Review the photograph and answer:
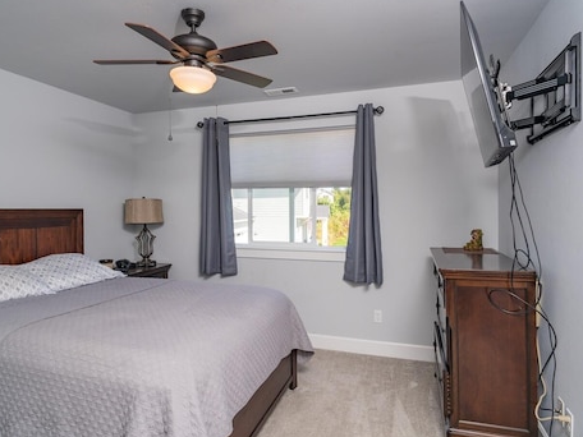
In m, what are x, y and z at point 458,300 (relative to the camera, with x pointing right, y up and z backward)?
(0.89, -0.44, -2.02)

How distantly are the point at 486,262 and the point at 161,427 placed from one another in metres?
1.97

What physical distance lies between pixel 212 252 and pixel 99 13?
238cm

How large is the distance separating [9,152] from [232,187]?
1.97m

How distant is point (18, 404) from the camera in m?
1.55

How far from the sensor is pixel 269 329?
221 cm

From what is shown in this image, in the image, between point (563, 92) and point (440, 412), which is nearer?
point (563, 92)

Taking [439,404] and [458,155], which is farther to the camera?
[458,155]

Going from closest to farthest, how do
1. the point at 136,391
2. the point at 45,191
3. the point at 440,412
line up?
the point at 136,391
the point at 440,412
the point at 45,191

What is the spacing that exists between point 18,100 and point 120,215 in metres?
1.53

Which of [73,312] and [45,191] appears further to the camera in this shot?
[45,191]

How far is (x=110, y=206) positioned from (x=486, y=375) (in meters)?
3.72

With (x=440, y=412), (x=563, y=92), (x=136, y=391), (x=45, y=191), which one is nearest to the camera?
(x=136, y=391)

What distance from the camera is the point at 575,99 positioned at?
1.66 m

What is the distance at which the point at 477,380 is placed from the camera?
6.63 feet

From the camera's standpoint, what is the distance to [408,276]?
11.3 ft

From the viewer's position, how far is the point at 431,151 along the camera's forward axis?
3.34 meters

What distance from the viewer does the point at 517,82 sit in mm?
2624

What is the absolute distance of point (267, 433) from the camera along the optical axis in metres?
2.23

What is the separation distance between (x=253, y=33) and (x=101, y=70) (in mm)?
1416

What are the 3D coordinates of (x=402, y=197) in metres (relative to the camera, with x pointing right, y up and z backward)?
(1.01, 0.20, -3.43)

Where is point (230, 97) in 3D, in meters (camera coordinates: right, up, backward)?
(-0.62, 1.21, -3.64)

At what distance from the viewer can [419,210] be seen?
3.39 meters
